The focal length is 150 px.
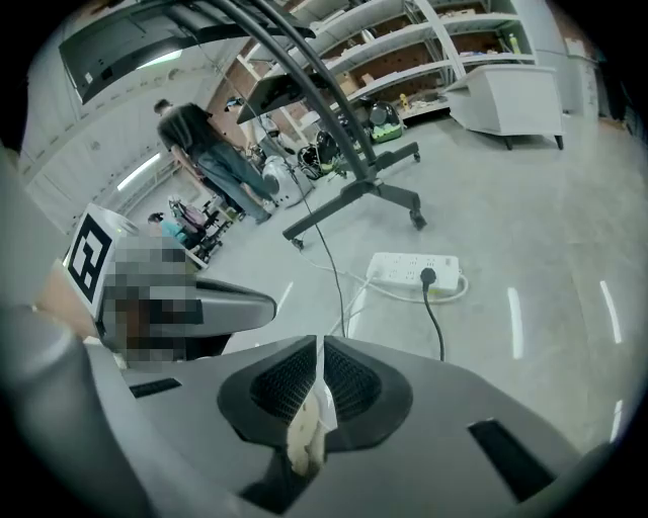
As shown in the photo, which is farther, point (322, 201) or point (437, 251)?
point (322, 201)

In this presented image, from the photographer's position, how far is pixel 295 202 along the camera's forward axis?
4.260ft

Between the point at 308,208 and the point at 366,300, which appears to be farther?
the point at 308,208

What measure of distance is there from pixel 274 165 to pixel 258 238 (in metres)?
0.645

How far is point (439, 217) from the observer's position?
411mm

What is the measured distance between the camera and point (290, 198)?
126.6 centimetres

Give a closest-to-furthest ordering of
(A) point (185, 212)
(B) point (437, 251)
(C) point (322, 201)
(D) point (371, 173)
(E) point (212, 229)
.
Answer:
(B) point (437, 251), (D) point (371, 173), (C) point (322, 201), (A) point (185, 212), (E) point (212, 229)

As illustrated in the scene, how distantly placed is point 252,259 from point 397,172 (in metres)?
1.086

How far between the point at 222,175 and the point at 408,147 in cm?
160.8

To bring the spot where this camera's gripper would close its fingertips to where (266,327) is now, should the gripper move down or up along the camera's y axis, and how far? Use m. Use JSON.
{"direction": "down", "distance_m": 0.187}

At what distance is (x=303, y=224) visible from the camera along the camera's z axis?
673mm

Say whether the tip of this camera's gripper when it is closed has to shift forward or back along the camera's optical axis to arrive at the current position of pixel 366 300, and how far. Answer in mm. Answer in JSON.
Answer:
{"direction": "forward", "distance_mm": 278}

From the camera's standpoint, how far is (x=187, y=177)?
3.885m

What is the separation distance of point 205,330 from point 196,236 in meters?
2.860

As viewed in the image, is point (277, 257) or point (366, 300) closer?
point (366, 300)

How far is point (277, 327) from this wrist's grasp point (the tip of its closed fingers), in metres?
0.443

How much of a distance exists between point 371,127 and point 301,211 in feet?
4.116

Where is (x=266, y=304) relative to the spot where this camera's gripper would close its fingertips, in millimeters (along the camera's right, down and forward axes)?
(-38, -16, 20)

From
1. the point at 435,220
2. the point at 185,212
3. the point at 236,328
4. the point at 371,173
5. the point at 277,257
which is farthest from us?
the point at 185,212

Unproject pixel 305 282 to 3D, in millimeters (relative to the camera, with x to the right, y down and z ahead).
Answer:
(-52, 79, 568)

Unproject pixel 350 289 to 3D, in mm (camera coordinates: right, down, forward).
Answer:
(91, 81, 434)

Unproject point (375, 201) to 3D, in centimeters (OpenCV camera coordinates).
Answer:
(26.0, -27.8, 66.6)

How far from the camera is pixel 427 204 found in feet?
1.552

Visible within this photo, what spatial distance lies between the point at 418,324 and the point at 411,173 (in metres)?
0.754

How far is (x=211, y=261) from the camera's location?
7.039ft

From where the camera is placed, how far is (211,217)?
10.609 feet

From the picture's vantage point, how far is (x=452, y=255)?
0.320m
